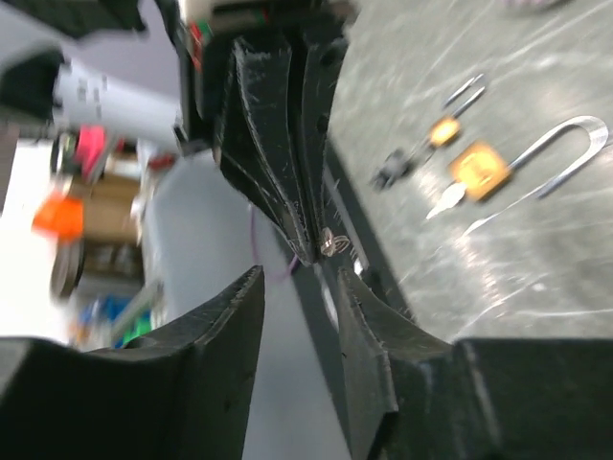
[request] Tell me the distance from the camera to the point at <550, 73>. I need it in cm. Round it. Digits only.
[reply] 39
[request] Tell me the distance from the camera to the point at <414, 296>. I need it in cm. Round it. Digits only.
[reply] 45
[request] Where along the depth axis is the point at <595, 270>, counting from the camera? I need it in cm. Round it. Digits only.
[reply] 33
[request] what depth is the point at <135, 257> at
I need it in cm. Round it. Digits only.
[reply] 227
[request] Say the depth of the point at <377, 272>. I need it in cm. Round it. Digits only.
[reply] 49
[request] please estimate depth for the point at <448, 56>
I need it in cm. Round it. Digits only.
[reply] 47
